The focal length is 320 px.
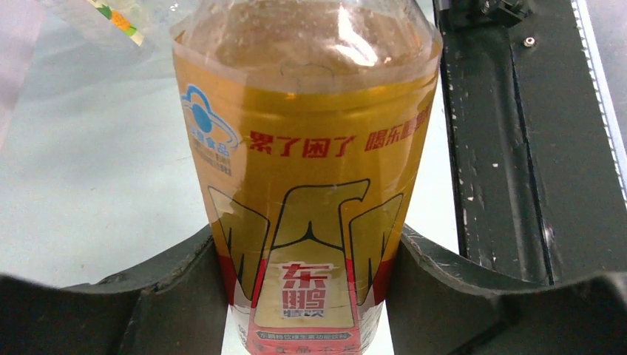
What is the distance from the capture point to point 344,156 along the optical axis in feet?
0.217

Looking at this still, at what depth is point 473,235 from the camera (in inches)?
11.01

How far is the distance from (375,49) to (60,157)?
585 millimetres

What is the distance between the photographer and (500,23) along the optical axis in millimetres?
321

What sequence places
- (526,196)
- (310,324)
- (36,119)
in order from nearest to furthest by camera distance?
(310,324) < (526,196) < (36,119)

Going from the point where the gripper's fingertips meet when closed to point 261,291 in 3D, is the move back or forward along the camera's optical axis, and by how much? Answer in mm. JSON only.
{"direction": "back", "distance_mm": 52}

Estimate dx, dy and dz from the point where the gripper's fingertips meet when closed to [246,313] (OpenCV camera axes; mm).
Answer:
(-21, 28, -41)

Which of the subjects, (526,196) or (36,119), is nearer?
(526,196)

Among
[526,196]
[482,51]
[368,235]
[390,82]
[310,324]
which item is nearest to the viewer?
[390,82]

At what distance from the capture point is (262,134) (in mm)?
63

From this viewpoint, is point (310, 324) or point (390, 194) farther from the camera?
point (310, 324)

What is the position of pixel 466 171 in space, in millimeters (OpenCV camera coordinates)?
(141, -6, 296)

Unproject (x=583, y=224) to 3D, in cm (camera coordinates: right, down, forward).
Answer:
(21.6, 3.7, 25.5)

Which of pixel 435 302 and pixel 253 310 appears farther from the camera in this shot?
pixel 253 310

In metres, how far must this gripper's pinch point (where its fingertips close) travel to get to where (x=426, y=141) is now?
0.210

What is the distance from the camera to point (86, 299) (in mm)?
51

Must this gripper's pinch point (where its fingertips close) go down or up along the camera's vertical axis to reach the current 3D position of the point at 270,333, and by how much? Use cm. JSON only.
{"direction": "down", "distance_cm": 3.7}

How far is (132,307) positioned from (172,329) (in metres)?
0.020

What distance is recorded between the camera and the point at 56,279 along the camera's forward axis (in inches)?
16.44

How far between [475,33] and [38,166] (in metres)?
0.639

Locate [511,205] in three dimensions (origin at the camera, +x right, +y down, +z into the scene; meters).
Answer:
(0.171, 0.024, 0.276)

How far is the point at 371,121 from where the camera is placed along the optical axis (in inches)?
2.49

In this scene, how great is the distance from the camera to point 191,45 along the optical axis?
6.4 cm

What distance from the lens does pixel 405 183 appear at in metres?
0.085

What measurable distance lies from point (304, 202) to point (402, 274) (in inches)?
1.89

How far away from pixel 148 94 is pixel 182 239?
0.759ft

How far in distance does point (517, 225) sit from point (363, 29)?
0.274 m
